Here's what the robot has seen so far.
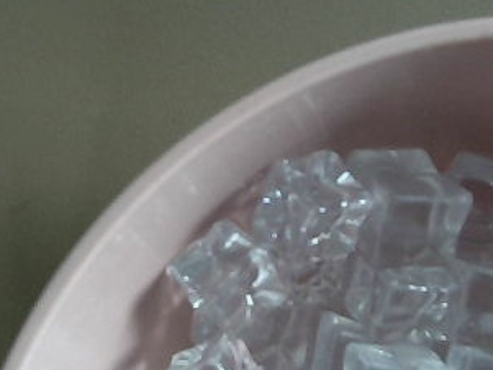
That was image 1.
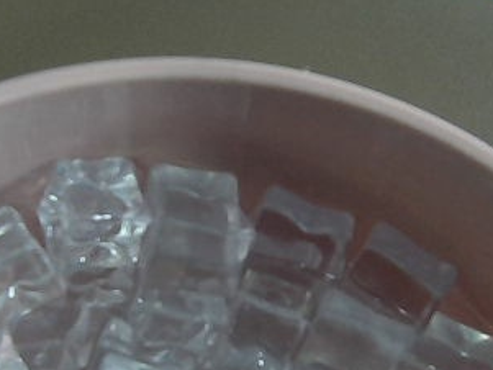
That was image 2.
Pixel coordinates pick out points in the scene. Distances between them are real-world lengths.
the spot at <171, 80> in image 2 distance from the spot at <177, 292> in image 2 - 60 millimetres
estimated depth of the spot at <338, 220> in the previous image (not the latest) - 172 millimetres
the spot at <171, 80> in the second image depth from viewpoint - 129 millimetres
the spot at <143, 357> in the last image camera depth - 172 millimetres
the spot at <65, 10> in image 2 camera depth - 225 millimetres
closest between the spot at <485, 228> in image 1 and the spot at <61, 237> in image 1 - the spot at <485, 228> in image 1
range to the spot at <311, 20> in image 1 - 230 millimetres
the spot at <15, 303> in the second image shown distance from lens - 173 millimetres
